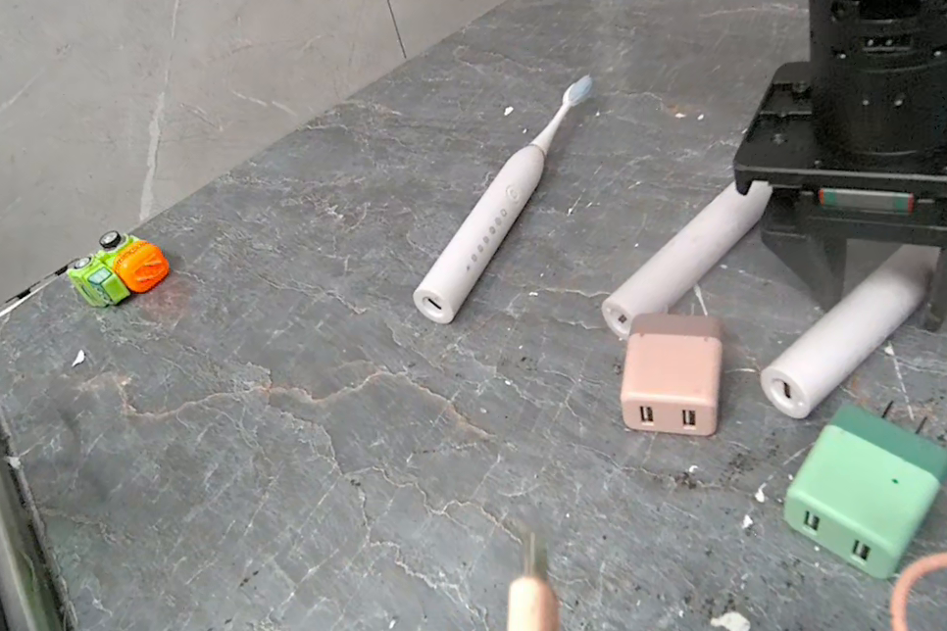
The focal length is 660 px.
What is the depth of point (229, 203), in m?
0.483
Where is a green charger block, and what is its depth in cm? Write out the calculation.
Pixel: (868, 481)
Edge pixels: (829, 551), (898, 427)
Apparent size = sqrt((898 - 829)^2 + (551 - 427)^2) = 142 px
Physical size ≈ 4.8 cm
Depth = focal length * physical size / apparent size = 660 * 4.8 / 142 = 22.3 cm
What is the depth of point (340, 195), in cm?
46.3
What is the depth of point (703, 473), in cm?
27.3
